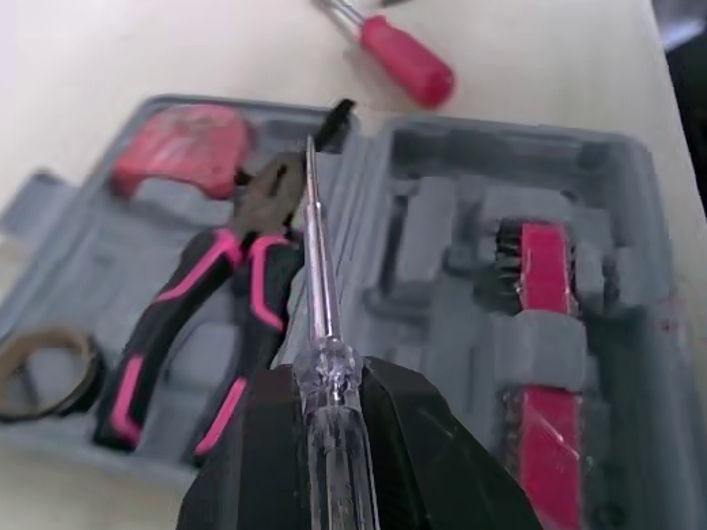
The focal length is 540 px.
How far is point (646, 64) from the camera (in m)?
0.298
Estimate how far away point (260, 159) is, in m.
0.260
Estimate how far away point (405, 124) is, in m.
0.251
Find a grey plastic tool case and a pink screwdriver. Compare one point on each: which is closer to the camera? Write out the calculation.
Grey plastic tool case: pixel (418, 196), depth: about 22.9 cm
Pink screwdriver: pixel (411, 64), depth: about 29.0 cm
Depths: 22.9 < 29.0
Closer to the camera: grey plastic tool case
